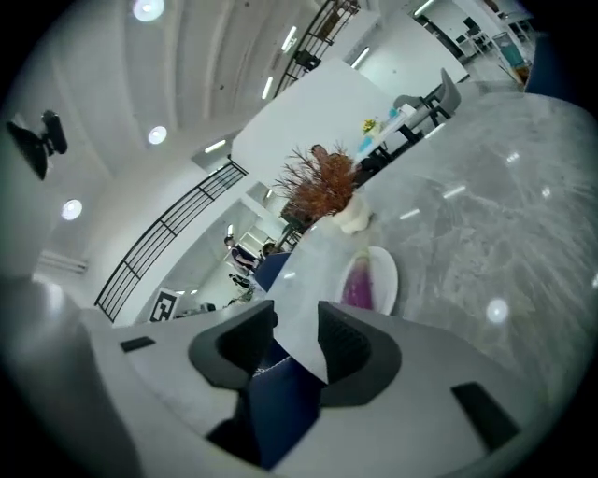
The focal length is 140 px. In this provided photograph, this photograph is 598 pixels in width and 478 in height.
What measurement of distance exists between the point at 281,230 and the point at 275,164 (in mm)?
2099

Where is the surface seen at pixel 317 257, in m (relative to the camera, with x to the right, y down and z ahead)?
(0.078, 0.085, 0.543)

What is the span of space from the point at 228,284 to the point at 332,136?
7400 mm

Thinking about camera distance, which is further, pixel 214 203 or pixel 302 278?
pixel 214 203

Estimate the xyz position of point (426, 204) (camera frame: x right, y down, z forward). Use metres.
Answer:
(0.256, -0.061, 0.219)

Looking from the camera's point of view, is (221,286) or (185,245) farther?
(221,286)

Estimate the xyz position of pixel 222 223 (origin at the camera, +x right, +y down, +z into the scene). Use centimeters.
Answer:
(-256.8, -40.9, 454.2)

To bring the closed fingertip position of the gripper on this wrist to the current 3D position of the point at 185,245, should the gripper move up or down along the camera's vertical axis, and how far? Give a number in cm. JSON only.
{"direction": "down", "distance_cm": 21.4}

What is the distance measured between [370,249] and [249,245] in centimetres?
613.7

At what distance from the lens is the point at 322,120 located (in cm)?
248.9

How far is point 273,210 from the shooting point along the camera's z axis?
5.681 meters

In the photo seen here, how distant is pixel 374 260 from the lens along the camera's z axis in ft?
0.854

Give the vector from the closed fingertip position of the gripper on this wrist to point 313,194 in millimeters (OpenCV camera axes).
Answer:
(46, -152, 226)

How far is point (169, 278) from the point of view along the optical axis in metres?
3.136

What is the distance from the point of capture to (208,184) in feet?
13.727

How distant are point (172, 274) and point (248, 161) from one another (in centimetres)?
430.7

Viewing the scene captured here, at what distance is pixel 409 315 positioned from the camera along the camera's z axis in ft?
0.458

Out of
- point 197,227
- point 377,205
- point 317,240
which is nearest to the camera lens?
point 377,205

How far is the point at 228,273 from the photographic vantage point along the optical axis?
264.21 inches

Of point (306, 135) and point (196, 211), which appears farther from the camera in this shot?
point (196, 211)

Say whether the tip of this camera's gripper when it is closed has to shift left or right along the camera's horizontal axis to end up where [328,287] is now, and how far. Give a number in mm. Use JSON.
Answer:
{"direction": "right", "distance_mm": 87}

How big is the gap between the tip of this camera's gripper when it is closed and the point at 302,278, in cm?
43.1

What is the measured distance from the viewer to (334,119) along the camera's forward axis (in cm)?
234.5

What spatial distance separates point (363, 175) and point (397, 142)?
1328mm

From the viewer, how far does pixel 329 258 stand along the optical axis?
0.450 meters

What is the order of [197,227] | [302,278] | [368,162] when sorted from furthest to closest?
[197,227] → [368,162] → [302,278]

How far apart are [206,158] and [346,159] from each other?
6367 millimetres
